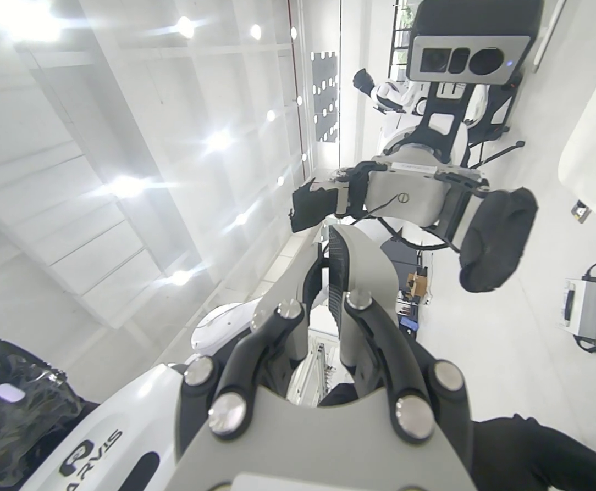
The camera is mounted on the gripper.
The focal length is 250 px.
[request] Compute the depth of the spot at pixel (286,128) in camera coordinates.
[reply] 6.66 m
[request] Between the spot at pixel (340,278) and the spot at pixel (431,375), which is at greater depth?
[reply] the spot at pixel (340,278)
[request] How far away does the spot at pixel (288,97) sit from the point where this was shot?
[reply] 6.55 m
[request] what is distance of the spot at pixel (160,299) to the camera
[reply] 5.06 m
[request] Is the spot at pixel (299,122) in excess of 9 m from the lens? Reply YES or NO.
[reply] NO
